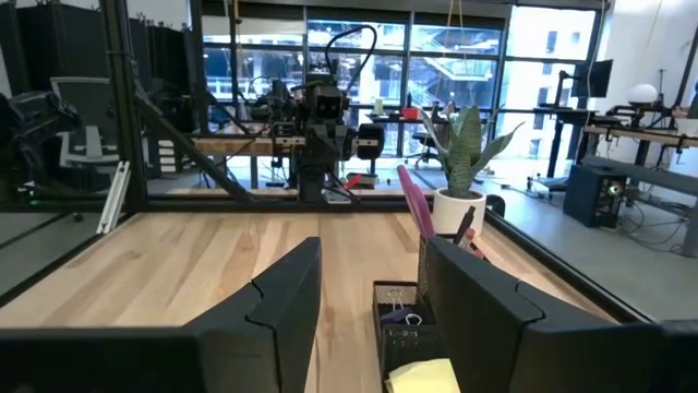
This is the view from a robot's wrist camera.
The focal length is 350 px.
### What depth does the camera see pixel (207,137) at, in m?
Estimated at 1.58 m.

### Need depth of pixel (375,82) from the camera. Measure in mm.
Estimated at 3961 mm.

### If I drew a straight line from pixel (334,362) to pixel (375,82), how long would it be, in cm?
Approximately 390 cm.

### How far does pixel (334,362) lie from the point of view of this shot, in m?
About 0.35 m from the camera.

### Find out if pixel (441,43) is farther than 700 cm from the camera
no

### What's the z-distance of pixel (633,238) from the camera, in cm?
Estimated at 276 cm.

